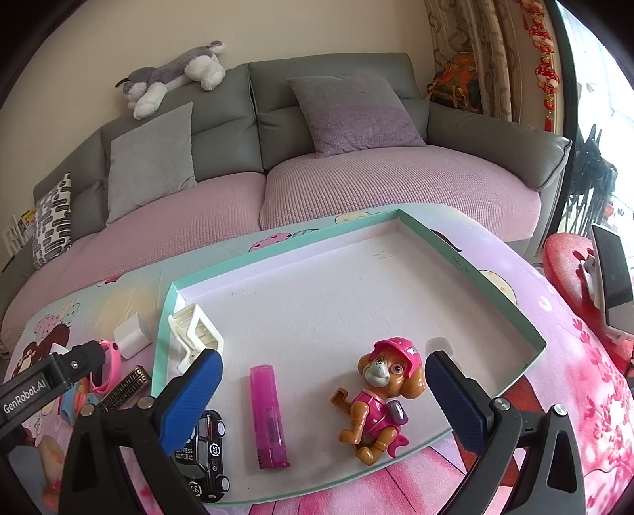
<question>I need the actual distance from the spot at x=381, y=186 to the spot at x=334, y=315, not the on-screen one. Answer in millimeters.</question>
<answer>345</answer>
<question>Give me the depth of the spot at x=287, y=446. Answer in millimeters.</question>
<answer>136</answer>
<question>Out of the spot at x=193, y=452 and the spot at x=471, y=353, which one is the farther away?</question>
<answer>spot at x=471, y=353</answer>
<question>I'd like the distance from the camera to the spot at x=334, y=315. Answer in millimeters.</question>
<answer>215</answer>
<question>depth from camera for the spot at x=381, y=186
Answer in millimeters.</question>
<answer>457</answer>
<question>How much distance separates the camera from the spot at x=445, y=108? Answer in millimeters.</question>
<answer>808</answer>
